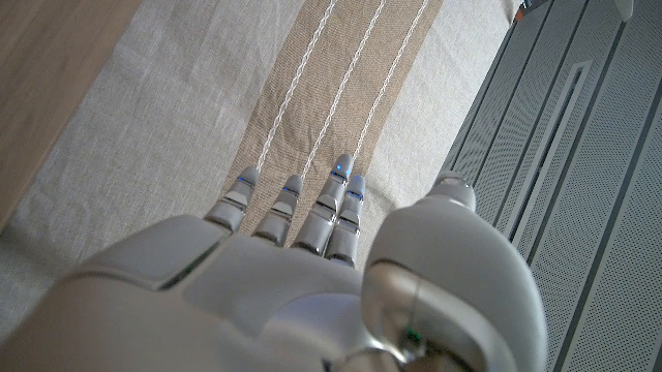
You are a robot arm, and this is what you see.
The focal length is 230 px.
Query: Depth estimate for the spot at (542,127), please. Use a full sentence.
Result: The spot at (542,127) is at a depth of 122.8 cm.
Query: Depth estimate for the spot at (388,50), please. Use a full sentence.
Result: The spot at (388,50) is at a depth of 62.7 cm.
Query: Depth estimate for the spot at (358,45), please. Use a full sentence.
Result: The spot at (358,45) is at a depth of 58.7 cm.
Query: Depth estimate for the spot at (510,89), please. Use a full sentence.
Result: The spot at (510,89) is at a depth of 147.3 cm.
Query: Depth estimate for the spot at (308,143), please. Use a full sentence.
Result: The spot at (308,143) is at a depth of 56.8 cm.
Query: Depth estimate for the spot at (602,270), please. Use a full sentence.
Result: The spot at (602,270) is at a depth of 85.6 cm.
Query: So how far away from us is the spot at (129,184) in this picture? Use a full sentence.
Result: The spot at (129,184) sits 42.5 cm from the camera.
